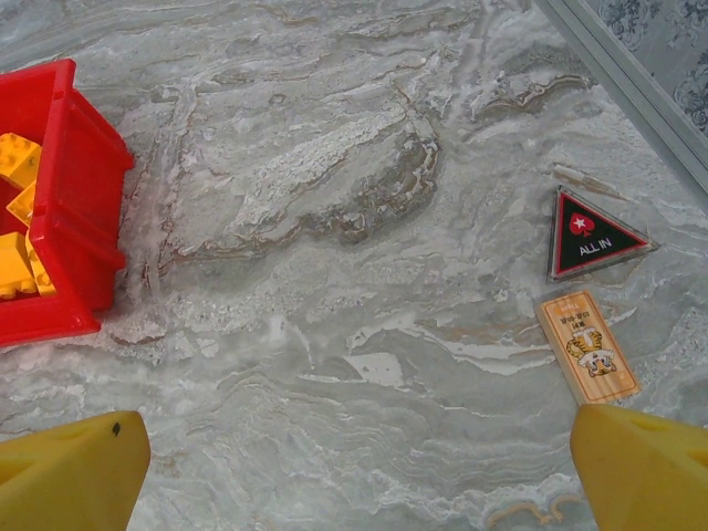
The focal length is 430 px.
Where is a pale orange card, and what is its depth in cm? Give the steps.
Pixel: (589, 353)
Opposite edges: (560, 362), (612, 336)
Span in pixels = √((612 - 560)² + (362 - 336)²) = 58 px
Physical span ≈ 3.1 cm
Depth = focal length · physical span / span in pixels = 430 · 3.1 / 58 = 23.0 cm
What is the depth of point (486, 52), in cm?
34.7
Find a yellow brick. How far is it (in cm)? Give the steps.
Pixel: (20, 154)
Opposite edges: (20, 136), (20, 188)
Span in pixels = 188 - 136 = 52 px
Physical span ≈ 3.8 cm
Depth = focal length · physical span / span in pixels = 430 · 3.8 / 52 = 31.4 cm
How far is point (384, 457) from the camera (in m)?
0.240
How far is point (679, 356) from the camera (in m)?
0.239
